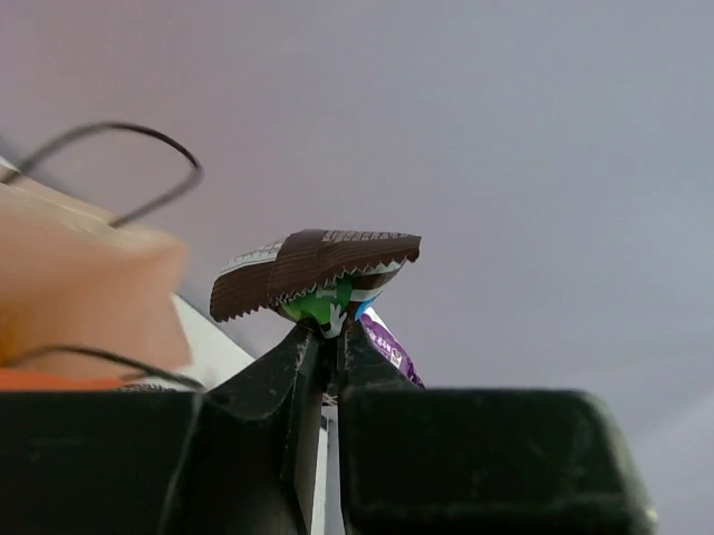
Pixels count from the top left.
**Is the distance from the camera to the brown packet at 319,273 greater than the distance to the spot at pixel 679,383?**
no

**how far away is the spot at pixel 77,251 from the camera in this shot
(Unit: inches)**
around 13.6 inches

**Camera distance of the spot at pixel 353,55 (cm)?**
around 45.5 centimeters

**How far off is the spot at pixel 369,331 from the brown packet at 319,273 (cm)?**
around 2.2 centimeters

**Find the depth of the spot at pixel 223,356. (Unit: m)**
around 0.786 meters

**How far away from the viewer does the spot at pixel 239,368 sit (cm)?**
around 80.5 centimeters

